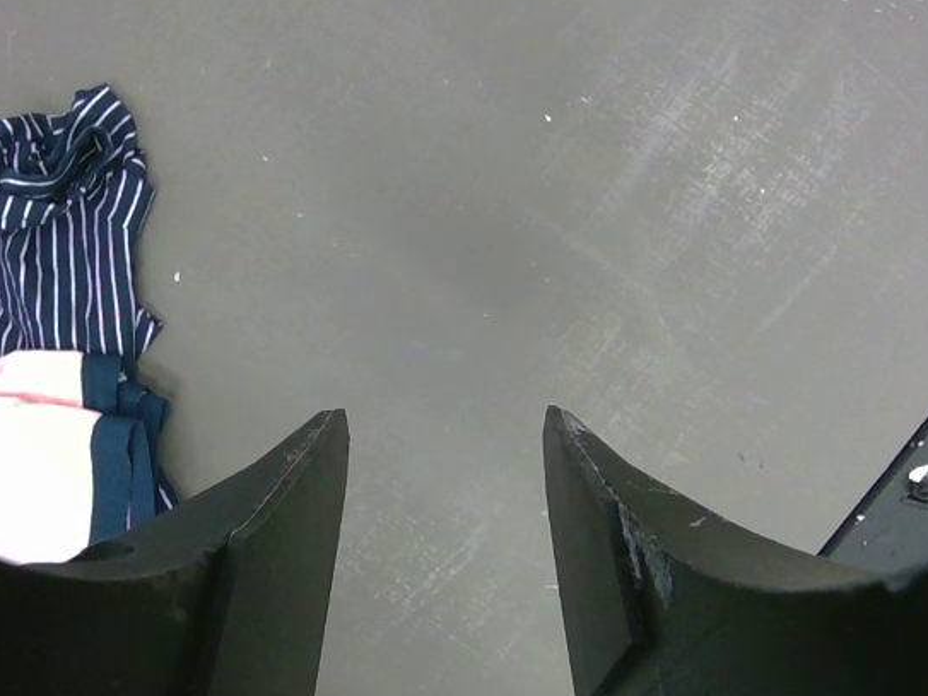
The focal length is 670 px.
Q1. does the gripper need to shift left to line up with the navy striped garment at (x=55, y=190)
A1. yes

Q2. If we only count the gripper's forward direction, how far is the navy striped garment from the fingertips? Measure in meters. No need to be exact.
A2. 0.12

